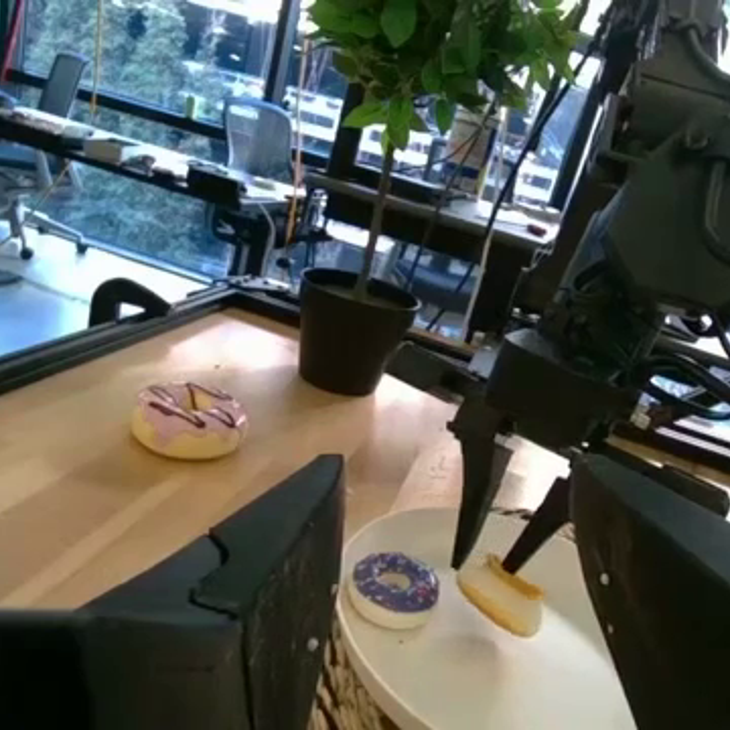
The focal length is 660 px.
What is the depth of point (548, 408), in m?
0.285
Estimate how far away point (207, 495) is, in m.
0.397
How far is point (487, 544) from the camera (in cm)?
39.2
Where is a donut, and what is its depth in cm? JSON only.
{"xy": [189, 418], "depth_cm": 43.2}
